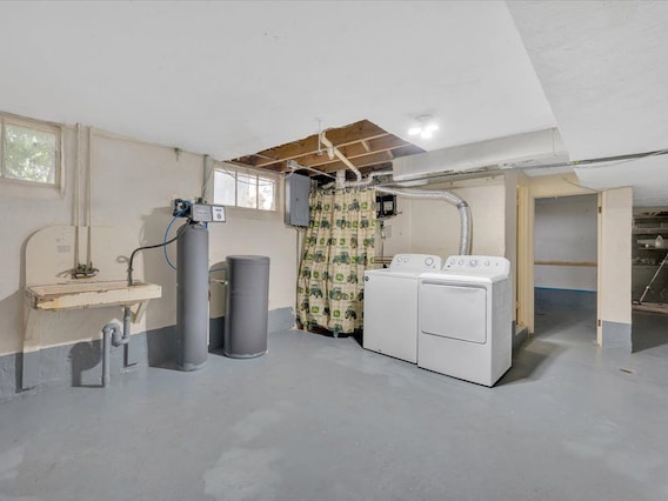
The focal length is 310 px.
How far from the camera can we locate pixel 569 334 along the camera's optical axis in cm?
431

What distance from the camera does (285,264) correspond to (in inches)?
169

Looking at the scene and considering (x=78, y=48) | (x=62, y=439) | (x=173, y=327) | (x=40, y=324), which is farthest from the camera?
(x=173, y=327)

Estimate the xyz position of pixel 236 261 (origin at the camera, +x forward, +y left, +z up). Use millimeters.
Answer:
(3255, 1034, -120)

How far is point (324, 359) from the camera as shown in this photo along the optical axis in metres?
3.26

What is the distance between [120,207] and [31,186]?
0.61 m

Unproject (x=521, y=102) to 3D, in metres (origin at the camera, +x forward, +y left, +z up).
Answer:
(2.13, -1.27, 1.00)

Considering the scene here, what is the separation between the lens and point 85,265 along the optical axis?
2.59 meters

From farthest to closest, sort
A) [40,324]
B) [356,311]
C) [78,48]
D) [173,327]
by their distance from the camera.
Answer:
[356,311] > [173,327] > [40,324] > [78,48]

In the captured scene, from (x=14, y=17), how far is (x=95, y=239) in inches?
69.2

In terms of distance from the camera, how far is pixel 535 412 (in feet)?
7.42

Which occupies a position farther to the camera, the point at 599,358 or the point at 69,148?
the point at 599,358

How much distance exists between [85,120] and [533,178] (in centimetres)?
509

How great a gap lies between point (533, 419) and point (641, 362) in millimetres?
2089

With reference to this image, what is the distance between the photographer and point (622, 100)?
1.54 meters

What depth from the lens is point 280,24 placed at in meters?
1.37

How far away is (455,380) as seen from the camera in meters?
2.80

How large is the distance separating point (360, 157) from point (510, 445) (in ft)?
9.95

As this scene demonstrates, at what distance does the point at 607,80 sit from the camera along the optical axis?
4.48 feet

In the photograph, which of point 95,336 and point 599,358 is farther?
point 599,358

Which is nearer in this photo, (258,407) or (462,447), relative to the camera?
(462,447)

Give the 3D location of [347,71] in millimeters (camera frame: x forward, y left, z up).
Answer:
(1736, -73, 1005)

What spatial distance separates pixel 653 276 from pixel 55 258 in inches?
410
